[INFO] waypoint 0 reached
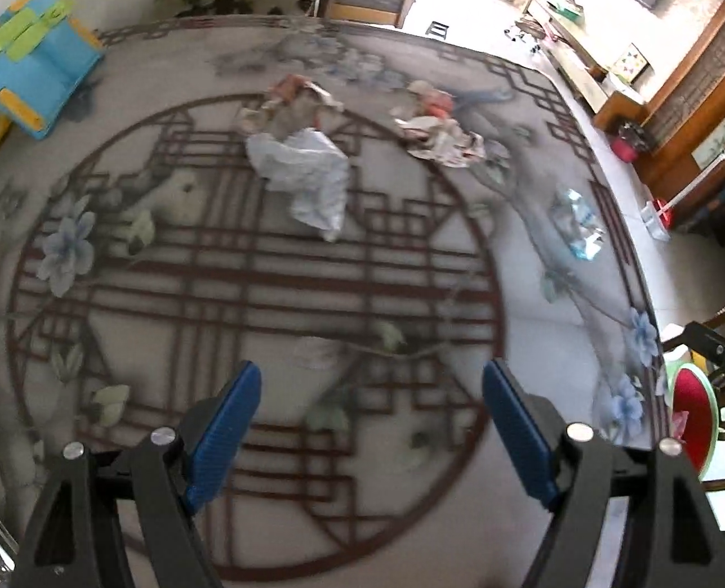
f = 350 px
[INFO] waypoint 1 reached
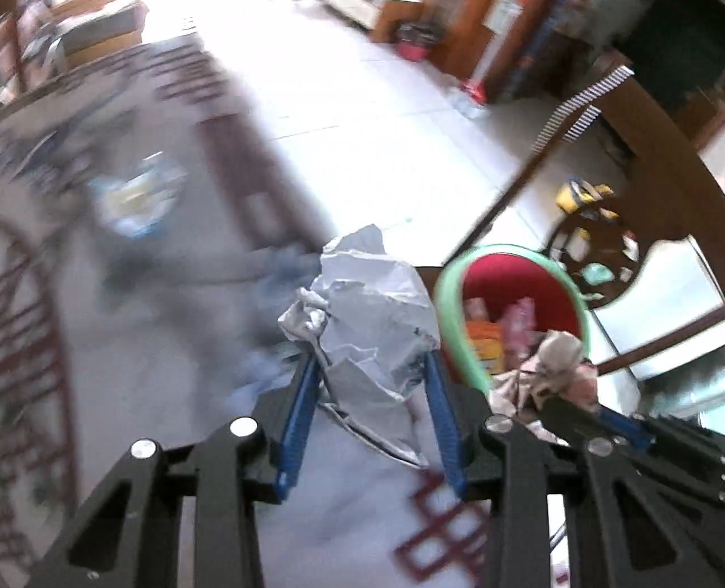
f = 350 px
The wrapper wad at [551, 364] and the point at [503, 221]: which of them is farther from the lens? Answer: the point at [503, 221]
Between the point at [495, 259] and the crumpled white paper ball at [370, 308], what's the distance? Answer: 39.8 centimeters
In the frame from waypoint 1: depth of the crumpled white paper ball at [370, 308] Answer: 11.6 centimeters
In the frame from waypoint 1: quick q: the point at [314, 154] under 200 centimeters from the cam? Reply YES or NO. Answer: YES
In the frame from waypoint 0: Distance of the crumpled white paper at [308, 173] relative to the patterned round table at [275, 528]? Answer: 23.7 centimeters
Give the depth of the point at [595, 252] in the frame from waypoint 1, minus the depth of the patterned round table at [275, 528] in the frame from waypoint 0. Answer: 28.3 centimeters
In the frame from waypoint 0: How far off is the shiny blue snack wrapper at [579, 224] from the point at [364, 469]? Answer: 31.5 centimeters
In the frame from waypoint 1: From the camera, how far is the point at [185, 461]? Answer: 7.1 centimeters
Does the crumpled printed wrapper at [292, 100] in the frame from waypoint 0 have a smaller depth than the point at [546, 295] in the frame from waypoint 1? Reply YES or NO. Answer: YES
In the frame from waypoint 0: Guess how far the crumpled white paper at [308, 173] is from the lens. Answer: 22.5 centimeters
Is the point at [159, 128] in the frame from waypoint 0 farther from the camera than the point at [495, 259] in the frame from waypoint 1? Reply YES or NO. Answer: NO
